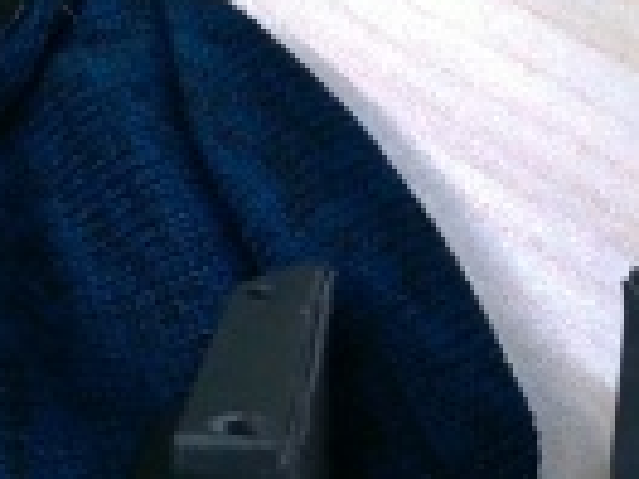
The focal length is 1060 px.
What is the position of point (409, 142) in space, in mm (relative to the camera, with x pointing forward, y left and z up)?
(135, -12, 12)

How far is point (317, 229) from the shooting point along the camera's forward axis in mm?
109

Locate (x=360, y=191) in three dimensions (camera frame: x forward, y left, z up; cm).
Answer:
(11.1, -0.4, 0.5)

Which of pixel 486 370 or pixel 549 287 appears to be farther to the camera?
pixel 549 287

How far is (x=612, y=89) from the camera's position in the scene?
133 mm

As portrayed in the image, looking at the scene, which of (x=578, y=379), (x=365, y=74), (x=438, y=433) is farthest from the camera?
(x=365, y=74)

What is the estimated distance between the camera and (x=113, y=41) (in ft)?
0.43

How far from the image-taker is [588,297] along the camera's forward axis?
0.12 m

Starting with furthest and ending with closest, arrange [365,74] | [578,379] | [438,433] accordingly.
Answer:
[365,74], [578,379], [438,433]

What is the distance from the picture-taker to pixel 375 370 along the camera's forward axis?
0.10m

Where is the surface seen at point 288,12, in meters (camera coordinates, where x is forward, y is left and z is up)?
(0.147, 0.004, 0.031)

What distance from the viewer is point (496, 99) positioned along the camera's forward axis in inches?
5.34

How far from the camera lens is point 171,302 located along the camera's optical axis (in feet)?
0.36

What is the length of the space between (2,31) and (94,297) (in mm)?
42

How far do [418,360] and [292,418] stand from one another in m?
0.03

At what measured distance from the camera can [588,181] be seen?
0.422 feet

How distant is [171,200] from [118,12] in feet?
0.11

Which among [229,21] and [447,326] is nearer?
[447,326]

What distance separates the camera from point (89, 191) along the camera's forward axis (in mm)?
121

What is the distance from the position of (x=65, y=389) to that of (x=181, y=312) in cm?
1.4

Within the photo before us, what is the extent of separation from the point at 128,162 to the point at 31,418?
0.105ft
